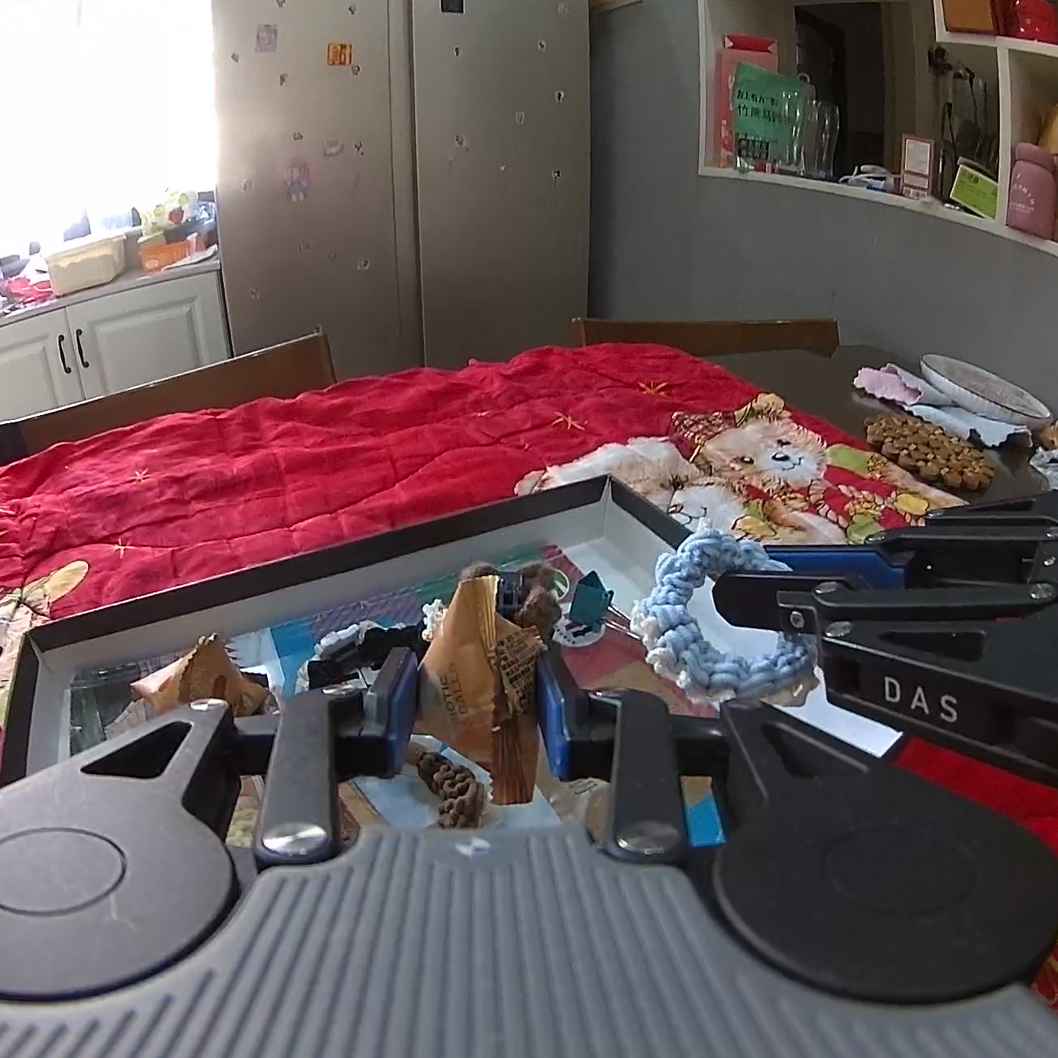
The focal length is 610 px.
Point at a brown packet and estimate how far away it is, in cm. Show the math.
Pixel: (478, 666)
Opposite edges: (474, 761), (493, 576)
Size in pixels = sqrt((493 - 474)^2 + (761 - 576)^2) = 186 px
Real size ≈ 4.7 cm
Distance from the camera = focal length * real size / size in pixels = 610 * 4.7 / 186 = 15.4 cm
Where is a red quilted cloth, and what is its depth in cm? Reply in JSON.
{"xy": [171, 501], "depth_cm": 39.3}
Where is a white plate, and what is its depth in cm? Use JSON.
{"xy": [980, 391], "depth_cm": 57.7}
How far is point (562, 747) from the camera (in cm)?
9.9
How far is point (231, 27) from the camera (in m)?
0.882
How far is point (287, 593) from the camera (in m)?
0.280
